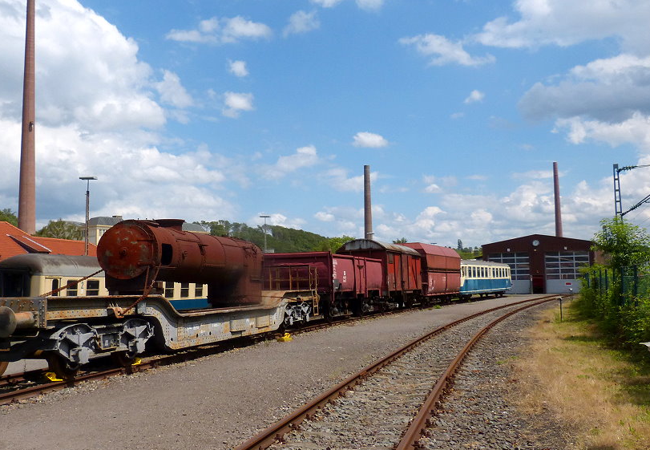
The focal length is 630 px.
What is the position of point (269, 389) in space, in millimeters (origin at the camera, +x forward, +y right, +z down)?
(10039, -887, 2614)

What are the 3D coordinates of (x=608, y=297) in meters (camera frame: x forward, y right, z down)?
(19.22, 8.20, 2.10)

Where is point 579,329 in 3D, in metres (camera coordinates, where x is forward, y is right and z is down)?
(20.60, 7.92, 3.26)

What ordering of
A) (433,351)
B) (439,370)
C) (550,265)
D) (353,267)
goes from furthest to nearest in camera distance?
(550,265), (353,267), (433,351), (439,370)

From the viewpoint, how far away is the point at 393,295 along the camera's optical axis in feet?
96.5

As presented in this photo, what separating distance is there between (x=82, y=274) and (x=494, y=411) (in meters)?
15.7

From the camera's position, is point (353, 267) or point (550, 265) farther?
point (550, 265)

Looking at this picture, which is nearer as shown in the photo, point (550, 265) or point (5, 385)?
point (5, 385)

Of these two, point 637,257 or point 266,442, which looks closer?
point 266,442

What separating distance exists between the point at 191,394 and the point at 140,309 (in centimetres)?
265

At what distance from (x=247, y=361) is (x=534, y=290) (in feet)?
190

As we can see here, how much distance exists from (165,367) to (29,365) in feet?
11.9

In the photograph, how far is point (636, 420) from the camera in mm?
8077

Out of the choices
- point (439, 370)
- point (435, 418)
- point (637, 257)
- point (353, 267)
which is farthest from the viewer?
point (353, 267)

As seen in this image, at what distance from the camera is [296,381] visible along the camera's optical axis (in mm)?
10842

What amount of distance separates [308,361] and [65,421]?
625 cm

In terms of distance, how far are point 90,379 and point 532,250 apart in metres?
60.7

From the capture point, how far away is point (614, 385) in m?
10.6

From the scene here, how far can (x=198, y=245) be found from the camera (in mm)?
13619

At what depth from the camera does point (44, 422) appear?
7675 mm

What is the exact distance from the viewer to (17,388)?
9.93 m

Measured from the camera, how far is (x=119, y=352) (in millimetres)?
11716

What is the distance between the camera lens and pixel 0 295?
804 inches
